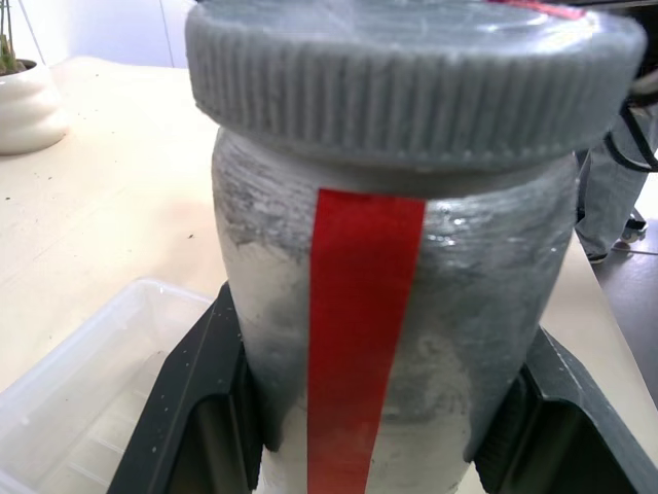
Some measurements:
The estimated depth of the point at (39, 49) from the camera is 69.9 centimetres.
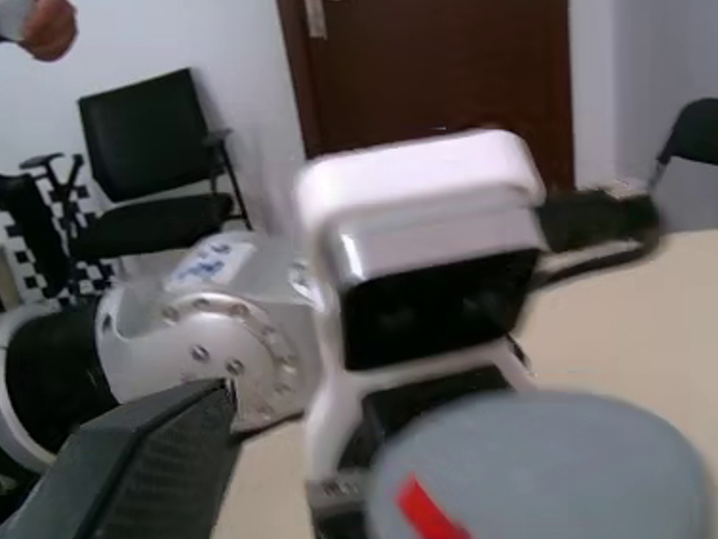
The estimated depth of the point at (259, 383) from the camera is 23.5 centimetres.
